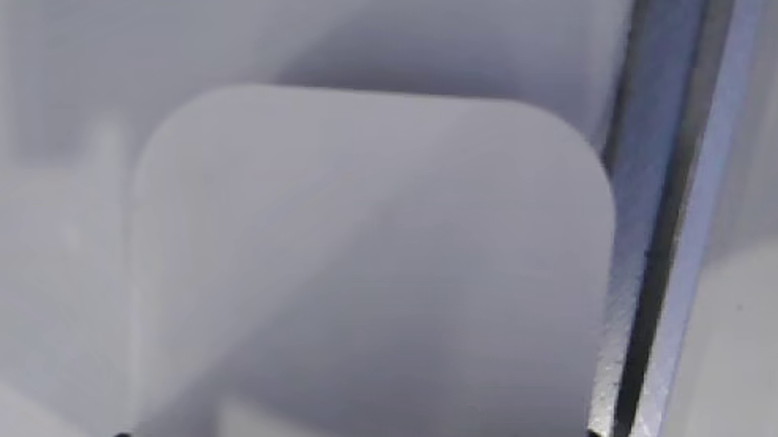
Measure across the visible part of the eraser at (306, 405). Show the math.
Real span ≈ 5.9 cm
Edge pixels: (141, 404), (588, 407)
Apparent span = sqrt((588 - 141)^2 + (407 - 404)^2) = 447 px
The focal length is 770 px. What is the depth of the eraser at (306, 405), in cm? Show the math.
Depth = focal length * real span / apparent span = 770 * 5.9 / 447 = 10.2 cm
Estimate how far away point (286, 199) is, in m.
0.10
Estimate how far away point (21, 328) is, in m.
0.14
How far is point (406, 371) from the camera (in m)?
0.10
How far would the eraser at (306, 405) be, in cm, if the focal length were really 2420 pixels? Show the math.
Depth = focal length * real span / apparent span = 2420 * 5.9 / 447 = 31.9 cm
